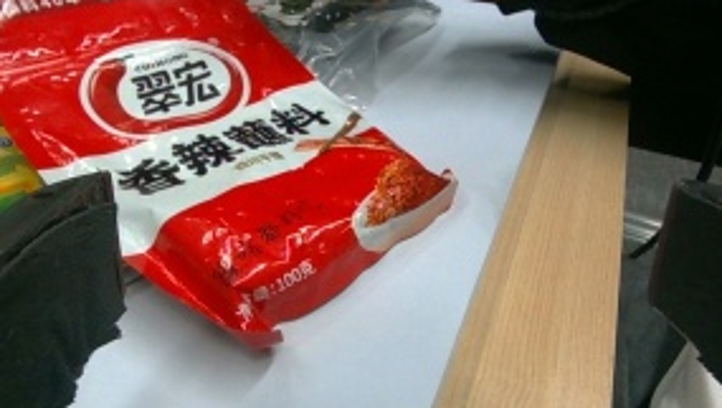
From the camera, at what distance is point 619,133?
1.221 feet

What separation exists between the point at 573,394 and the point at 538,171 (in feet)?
0.495

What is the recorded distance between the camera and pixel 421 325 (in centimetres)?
20.9

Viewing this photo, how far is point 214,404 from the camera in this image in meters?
0.178

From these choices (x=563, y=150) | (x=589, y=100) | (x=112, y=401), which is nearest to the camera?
(x=112, y=401)

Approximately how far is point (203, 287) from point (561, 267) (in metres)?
0.168

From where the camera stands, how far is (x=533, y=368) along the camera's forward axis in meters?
0.219

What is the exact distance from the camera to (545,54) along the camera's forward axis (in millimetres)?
423

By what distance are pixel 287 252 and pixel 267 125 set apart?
96mm

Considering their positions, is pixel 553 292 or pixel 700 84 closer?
pixel 553 292

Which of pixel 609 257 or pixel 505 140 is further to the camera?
pixel 505 140

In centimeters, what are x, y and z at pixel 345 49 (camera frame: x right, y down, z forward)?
(-1.0, -9.7, 34.2)

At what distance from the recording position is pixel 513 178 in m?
0.290

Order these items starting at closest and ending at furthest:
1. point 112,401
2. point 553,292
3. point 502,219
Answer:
point 112,401, point 553,292, point 502,219

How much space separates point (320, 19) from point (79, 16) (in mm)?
153

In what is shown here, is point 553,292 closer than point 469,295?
No

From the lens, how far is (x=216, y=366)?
18.9cm

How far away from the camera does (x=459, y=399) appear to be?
20.6 centimetres

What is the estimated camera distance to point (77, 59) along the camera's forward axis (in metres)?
0.256

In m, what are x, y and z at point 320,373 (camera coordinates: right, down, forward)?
(-0.014, 0.058, 0.190)

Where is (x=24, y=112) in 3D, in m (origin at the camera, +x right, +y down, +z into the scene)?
(-0.146, -0.039, 0.229)

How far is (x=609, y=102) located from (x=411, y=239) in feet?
0.794

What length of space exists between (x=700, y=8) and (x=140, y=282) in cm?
33.4
